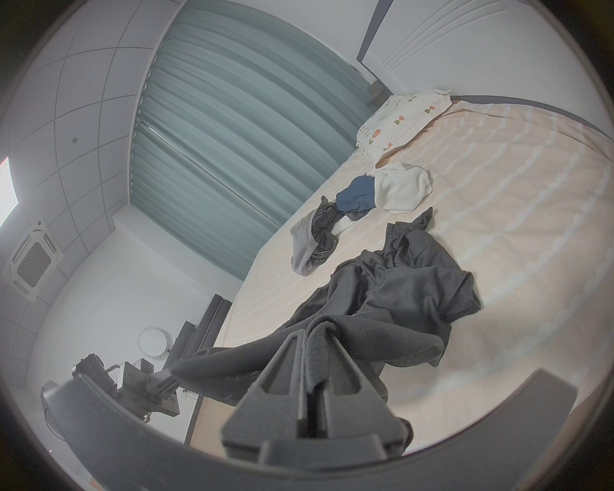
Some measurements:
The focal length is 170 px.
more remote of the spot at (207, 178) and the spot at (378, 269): spot at (207, 178)
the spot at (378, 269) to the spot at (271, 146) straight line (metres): 1.59
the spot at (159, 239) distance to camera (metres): 2.30
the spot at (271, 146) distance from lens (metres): 1.43
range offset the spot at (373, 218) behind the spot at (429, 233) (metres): 0.19
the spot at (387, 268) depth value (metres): 0.27
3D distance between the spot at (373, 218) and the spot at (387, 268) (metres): 0.24
